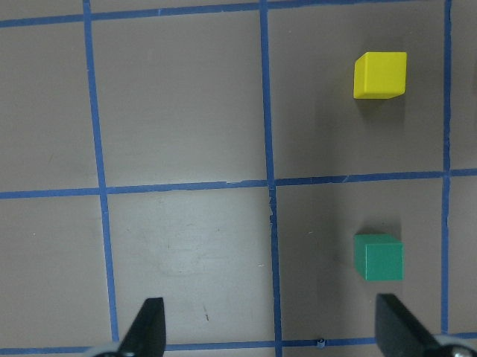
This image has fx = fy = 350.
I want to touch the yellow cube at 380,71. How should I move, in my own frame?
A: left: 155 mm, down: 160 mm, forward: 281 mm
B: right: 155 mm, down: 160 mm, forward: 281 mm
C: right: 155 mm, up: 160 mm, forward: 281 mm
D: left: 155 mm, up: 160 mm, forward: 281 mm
C
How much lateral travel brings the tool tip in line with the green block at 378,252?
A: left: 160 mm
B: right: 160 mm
B
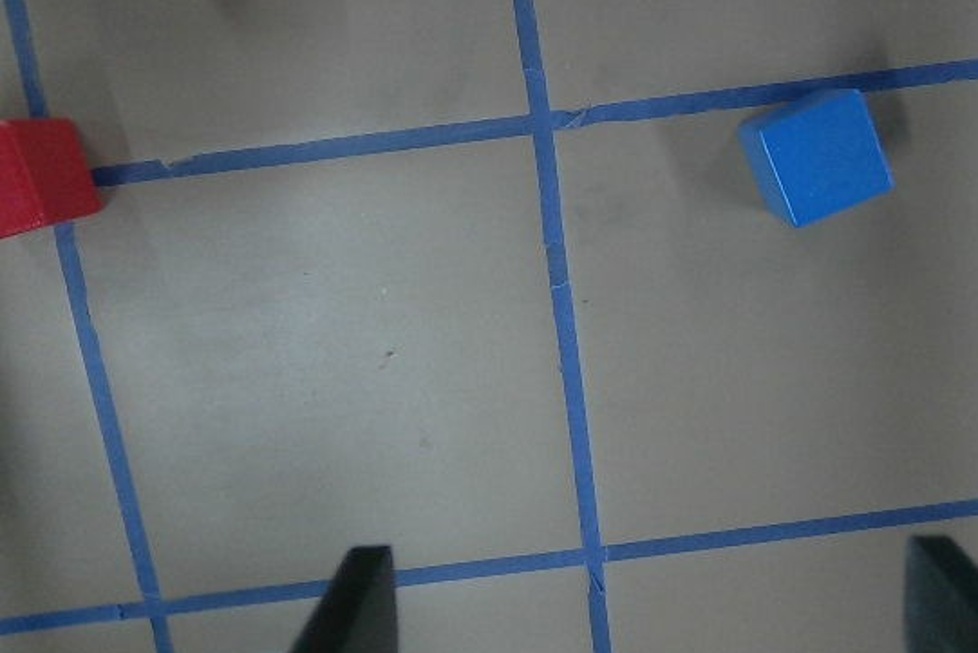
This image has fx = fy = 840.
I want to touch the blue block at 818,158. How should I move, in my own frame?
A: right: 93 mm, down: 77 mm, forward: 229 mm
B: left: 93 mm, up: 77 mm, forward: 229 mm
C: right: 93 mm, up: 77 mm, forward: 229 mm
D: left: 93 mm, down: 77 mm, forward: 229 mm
C
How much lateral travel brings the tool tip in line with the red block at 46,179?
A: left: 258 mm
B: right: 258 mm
A
